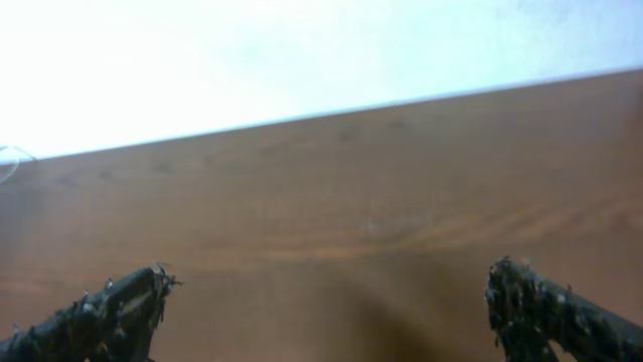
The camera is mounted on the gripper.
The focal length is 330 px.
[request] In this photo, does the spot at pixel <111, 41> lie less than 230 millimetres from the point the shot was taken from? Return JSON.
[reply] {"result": false}
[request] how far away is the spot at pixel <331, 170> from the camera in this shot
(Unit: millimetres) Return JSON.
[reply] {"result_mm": 491}
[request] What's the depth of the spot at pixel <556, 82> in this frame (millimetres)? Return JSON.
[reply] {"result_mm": 589}
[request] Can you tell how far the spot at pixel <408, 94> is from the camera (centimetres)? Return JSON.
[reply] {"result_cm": 60.5}
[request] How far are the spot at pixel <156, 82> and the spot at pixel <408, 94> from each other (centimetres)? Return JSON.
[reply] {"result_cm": 46.6}
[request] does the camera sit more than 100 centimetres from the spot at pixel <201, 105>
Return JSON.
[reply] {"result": false}
